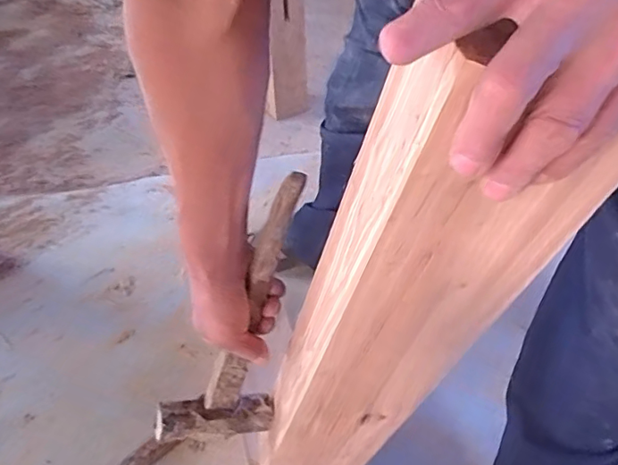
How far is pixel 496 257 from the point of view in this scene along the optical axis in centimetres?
32.2

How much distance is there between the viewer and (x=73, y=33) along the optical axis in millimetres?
2316

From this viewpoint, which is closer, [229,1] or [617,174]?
[617,174]

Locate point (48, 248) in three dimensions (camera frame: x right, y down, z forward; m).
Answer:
(-0.586, 0.035, 1.208)

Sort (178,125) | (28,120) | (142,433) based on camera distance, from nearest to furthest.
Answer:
(178,125)
(142,433)
(28,120)

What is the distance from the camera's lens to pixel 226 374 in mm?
554

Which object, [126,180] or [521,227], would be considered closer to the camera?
[521,227]

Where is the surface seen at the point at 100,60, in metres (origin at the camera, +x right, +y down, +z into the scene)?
(-0.864, -0.712, 2.222)

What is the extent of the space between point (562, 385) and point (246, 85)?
0.489m

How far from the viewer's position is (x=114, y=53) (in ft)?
7.479

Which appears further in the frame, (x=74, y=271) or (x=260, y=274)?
(x=74, y=271)

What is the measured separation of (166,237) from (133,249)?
77 mm

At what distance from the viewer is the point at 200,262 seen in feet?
1.487

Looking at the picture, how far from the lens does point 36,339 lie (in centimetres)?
101.2

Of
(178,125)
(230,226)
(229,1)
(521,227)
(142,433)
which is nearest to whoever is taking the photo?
(521,227)

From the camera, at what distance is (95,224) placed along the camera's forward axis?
126.9cm

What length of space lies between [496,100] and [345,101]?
52.5cm

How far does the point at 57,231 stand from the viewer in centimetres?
125.2

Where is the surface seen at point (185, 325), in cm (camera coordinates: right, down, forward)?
(-24.0, 17.9, 103.9)

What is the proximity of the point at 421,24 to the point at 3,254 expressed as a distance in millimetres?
1206

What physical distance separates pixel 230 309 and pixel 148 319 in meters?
0.633

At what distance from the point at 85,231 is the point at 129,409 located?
49.7cm

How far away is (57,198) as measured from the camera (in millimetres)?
1370
